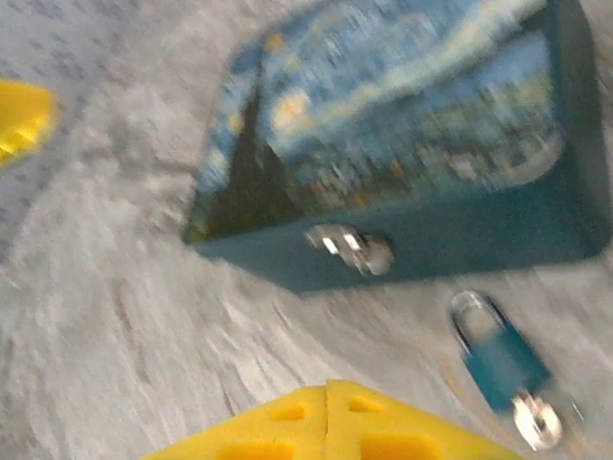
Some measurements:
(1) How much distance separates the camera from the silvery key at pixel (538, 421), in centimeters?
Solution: 17.8 cm
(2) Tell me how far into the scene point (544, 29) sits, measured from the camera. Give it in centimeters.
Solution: 15.3 cm
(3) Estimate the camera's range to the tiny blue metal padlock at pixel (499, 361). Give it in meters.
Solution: 0.185 m
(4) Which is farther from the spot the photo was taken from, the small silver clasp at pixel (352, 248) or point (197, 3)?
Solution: point (197, 3)
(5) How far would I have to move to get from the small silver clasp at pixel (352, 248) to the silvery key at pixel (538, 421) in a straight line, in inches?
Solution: 3.5 in
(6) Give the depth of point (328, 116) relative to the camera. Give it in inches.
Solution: 8.1 in
